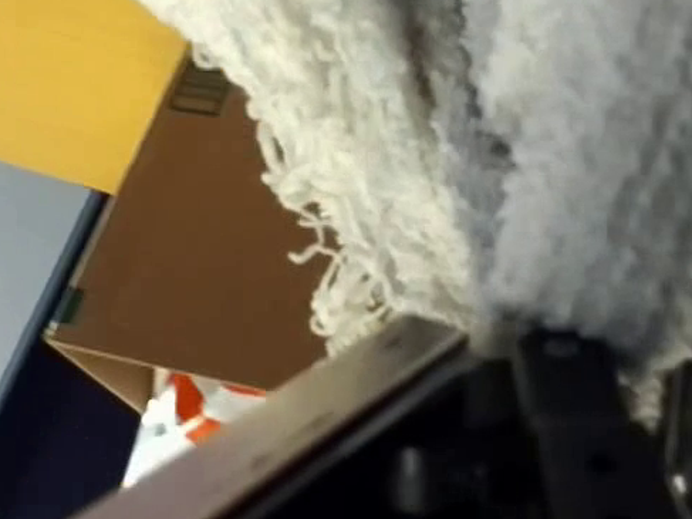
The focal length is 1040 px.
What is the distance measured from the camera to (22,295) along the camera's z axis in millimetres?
2290

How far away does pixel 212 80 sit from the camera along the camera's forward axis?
2.473 ft

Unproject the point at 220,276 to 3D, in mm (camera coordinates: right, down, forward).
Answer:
(-79, 10, 674)

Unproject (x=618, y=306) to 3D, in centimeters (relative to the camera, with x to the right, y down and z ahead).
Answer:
(3.4, 0.6, 12.8)

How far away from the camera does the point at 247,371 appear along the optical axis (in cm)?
63.5

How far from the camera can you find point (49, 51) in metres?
0.92

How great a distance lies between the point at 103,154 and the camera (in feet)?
3.57

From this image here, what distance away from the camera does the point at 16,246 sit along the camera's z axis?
231.3 centimetres

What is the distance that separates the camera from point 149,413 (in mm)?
766

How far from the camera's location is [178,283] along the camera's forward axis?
0.68 metres

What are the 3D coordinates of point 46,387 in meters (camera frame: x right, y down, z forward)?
(-0.620, 0.264, 2.250)

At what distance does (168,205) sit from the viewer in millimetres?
713

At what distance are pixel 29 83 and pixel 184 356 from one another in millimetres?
449
